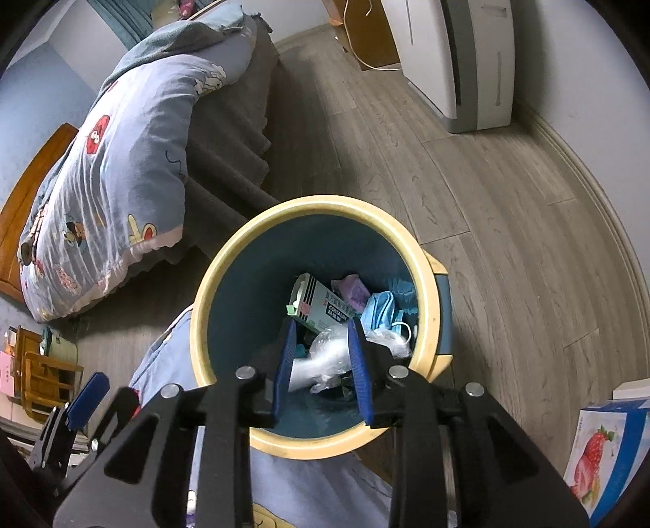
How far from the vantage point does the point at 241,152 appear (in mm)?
470

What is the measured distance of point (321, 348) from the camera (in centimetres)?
33.7

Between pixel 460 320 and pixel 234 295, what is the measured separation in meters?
0.379

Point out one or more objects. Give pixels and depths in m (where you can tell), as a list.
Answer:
- strawberry box [601,447]
- blue mask [382,309]: 0.359 m
- green-white box [321,305]: 0.373 m

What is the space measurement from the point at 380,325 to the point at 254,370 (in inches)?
11.46

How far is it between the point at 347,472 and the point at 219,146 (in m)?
0.551

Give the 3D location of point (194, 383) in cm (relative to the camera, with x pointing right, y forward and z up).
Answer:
(-15.8, 25.6, -14.5)

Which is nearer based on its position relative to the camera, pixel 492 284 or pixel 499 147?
pixel 492 284

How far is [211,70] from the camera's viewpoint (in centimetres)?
29.0

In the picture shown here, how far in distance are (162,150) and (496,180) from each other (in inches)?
25.97

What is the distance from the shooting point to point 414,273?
0.640ft

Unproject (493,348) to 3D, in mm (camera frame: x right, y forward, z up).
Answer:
(304, 349, -145)

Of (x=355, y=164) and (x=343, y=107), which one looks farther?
(x=343, y=107)

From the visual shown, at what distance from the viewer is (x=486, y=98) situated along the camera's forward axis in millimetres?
443

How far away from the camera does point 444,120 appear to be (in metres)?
0.564

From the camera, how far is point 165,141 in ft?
0.741

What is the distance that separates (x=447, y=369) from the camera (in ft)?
1.209

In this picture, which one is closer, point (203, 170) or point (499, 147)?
point (203, 170)
